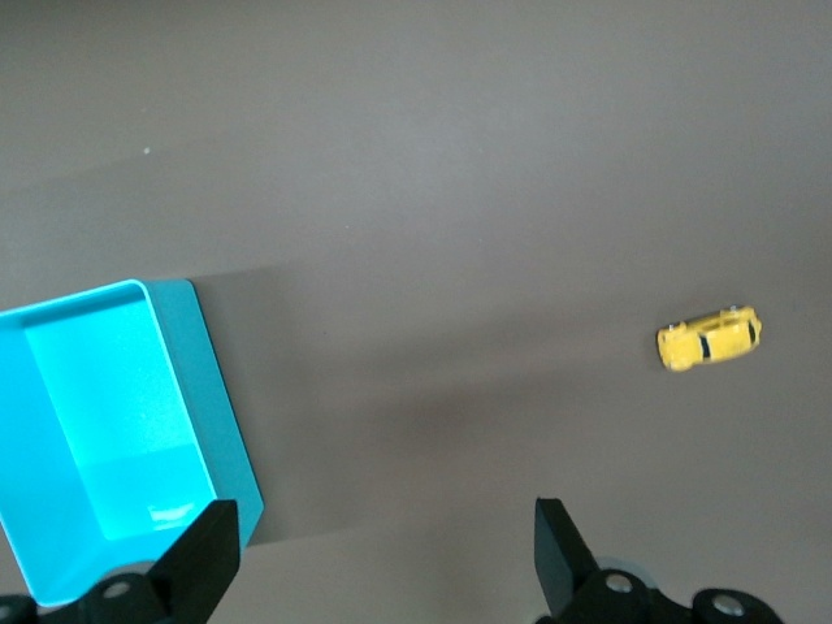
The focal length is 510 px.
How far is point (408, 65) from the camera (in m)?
0.516
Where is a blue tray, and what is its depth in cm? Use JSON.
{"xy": [120, 434], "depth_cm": 61.3}
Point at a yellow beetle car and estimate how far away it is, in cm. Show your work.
Position in the image: (720, 337)
Edge pixels: (659, 354), (761, 323)
Apparent size = sqrt((761 - 659)^2 + (354 - 323)^2) = 107 px
Physical size ≈ 10.6 cm
Distance = focal length * physical size / apparent size = 510 * 10.6 / 107 = 50.5 cm
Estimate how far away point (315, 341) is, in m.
0.580
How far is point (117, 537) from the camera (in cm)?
64.2
